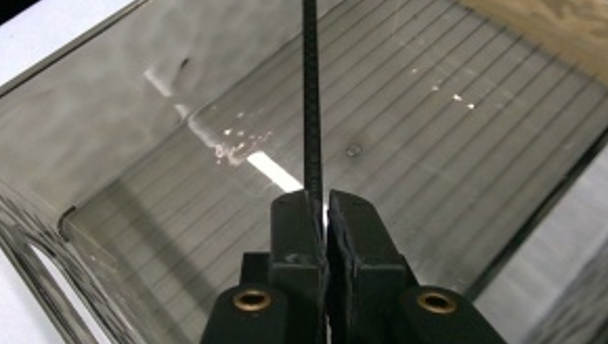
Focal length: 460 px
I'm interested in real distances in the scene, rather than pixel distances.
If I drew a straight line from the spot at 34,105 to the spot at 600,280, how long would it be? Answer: Estimated: 23.3 centimetres.
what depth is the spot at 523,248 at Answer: Close to 19.8 centimetres.
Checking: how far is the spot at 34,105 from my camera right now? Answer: 16.5 centimetres.
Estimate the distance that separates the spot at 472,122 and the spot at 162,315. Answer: Estimated: 17.1 centimetres.
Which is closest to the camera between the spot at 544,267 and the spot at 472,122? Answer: Should be the spot at 544,267.
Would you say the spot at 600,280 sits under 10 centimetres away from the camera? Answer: No.
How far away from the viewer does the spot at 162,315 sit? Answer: Depth: 18.8 centimetres.
